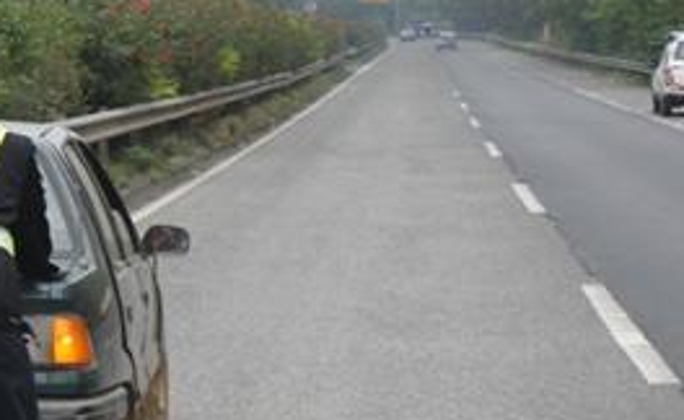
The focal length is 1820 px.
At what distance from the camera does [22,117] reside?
17006 millimetres

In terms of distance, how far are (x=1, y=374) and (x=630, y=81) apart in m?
62.6

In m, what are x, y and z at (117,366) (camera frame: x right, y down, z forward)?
(-0.70, 0.49, 5.63)

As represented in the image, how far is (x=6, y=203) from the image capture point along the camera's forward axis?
489 cm

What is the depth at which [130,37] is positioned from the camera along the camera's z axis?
76.3ft

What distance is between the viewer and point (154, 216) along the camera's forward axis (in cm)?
1668

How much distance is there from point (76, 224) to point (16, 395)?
3.47 feet

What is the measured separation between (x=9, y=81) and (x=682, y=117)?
79.8 feet

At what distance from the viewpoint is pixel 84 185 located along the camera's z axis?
625 cm

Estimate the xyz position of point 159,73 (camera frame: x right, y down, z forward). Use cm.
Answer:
(-244, -182, 2420)

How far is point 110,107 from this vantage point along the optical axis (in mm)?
23216

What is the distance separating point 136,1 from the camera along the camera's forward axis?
984 inches

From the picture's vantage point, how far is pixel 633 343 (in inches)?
390

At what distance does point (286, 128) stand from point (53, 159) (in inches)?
1106

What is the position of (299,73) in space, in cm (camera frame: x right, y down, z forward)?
(-116, -367, 4911)

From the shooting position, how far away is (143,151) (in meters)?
22.6

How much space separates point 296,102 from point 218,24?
13648 mm
